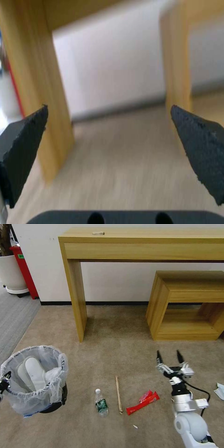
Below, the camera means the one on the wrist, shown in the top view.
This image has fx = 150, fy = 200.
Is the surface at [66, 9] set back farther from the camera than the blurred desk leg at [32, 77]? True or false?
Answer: True.
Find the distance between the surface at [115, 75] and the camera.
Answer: 118.5 cm, roughly.
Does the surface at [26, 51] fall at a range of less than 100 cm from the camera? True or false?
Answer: True.
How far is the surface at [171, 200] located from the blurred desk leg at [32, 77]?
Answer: I get 69.6 cm.
